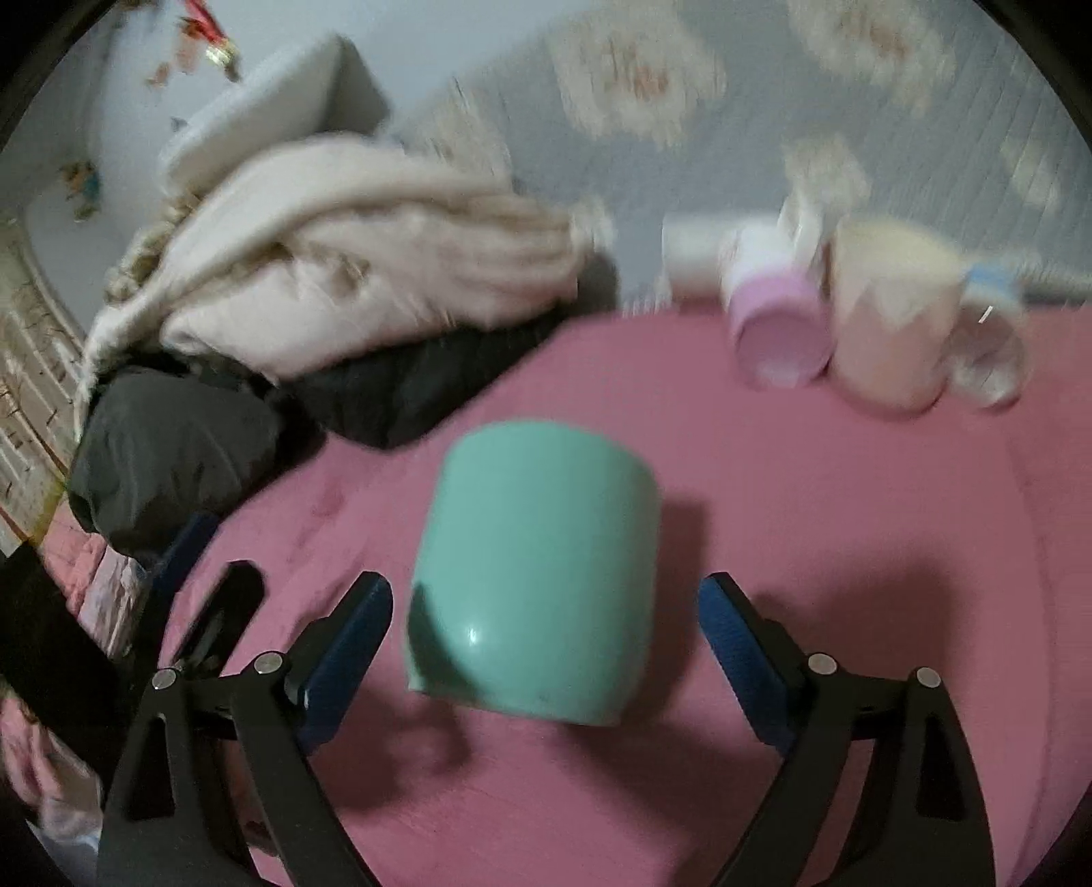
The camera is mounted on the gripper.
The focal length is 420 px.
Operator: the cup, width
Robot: 80 millimetres
